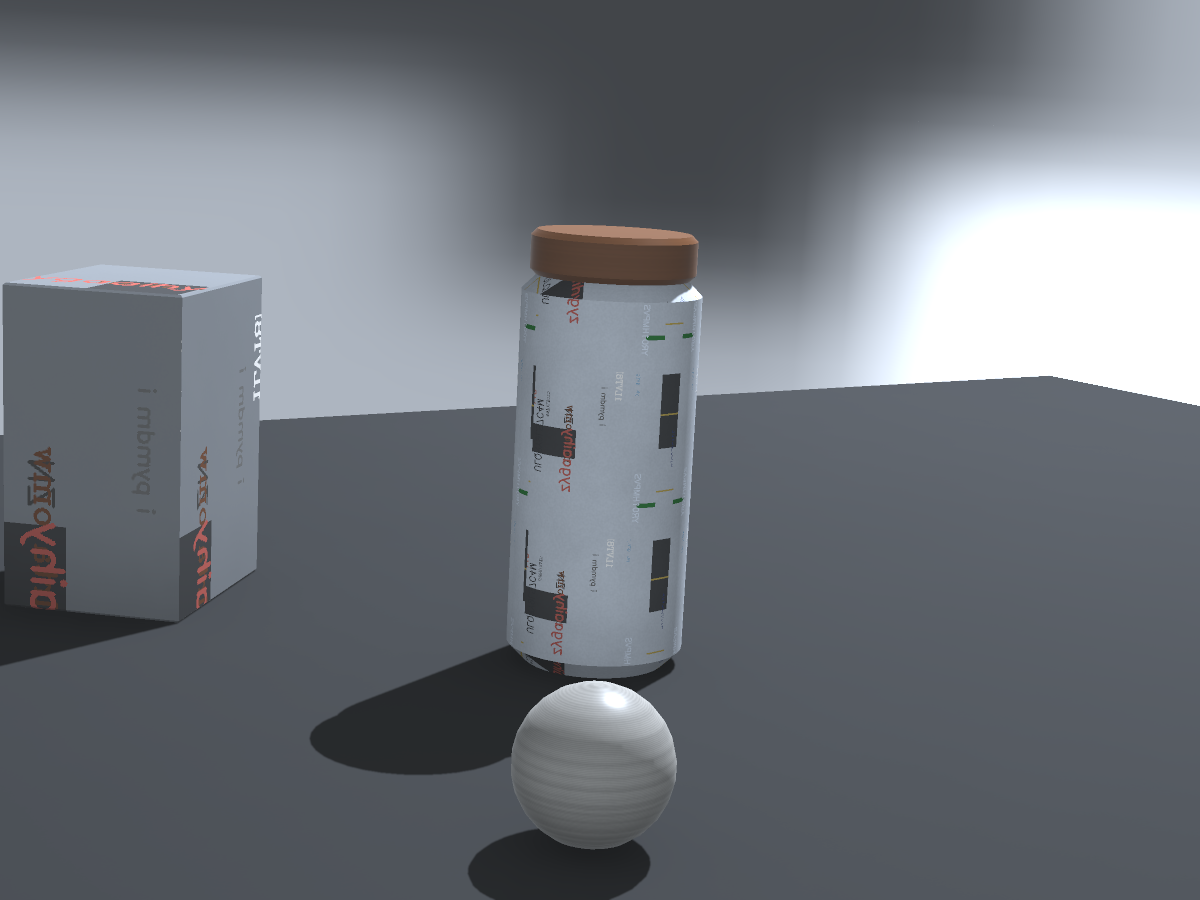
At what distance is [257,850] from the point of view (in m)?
0.483

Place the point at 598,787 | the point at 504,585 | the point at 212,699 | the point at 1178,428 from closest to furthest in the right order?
the point at 598,787 < the point at 212,699 < the point at 504,585 < the point at 1178,428

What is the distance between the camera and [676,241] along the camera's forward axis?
2.027 feet

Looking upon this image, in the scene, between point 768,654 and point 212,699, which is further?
point 768,654

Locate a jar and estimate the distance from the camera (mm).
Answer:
(603, 449), 618 mm

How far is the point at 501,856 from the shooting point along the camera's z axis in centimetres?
48.7

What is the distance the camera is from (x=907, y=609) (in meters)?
0.746

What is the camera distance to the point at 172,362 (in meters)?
0.660

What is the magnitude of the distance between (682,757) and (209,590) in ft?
0.722

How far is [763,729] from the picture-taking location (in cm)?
59.6

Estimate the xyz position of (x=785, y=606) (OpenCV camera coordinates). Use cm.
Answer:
(7.2, 6.0, 74.1)

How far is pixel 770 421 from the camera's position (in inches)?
45.78

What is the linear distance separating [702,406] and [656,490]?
1.911 ft

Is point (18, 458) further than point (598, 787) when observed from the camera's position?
Yes

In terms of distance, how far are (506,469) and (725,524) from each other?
14.6cm

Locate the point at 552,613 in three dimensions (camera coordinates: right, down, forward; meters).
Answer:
(-0.016, 0.054, 0.632)

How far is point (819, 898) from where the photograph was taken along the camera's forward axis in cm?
47.2

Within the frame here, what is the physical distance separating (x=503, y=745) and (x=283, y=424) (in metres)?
0.531
